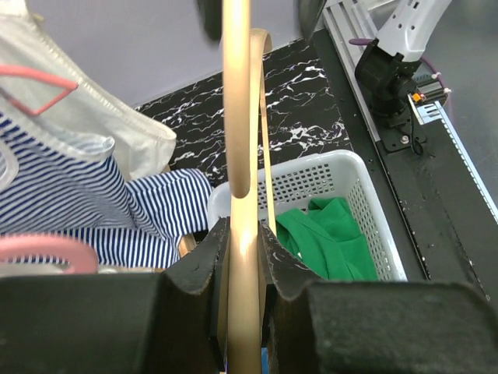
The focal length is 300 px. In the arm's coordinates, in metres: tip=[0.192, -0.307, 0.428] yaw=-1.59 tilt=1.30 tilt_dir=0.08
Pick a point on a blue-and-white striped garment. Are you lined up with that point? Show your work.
Blue-and-white striped garment: pixel (63, 185)
Where the gripper would land if it went straight down: (246, 229)
Gap right in the picture ~ -0.312 m
Gap up in the picture ~ 0.125 m
Picture right, in the arm's axes = (cos(yaw), sin(yaw)) = (cos(-1.59), sin(-1.59)) = (-0.019, -1.000)
Picture up, in the arm's axes = (-sin(yaw), cos(yaw)) = (1.000, -0.019)
Move = gap right * picture right + gap up * picture up = -0.312 * (-0.019, -1.000) + 0.125 * (1.000, -0.019) = (0.131, 0.310) m
New position = tip + move = (0.192, -0.307) + (0.131, 0.310) = (0.323, 0.003) m
Length of the move = sqrt(0.131**2 + 0.310**2) = 0.337 m
Lined up (within 0.02 m)? 0.337 >= 0.02, so no
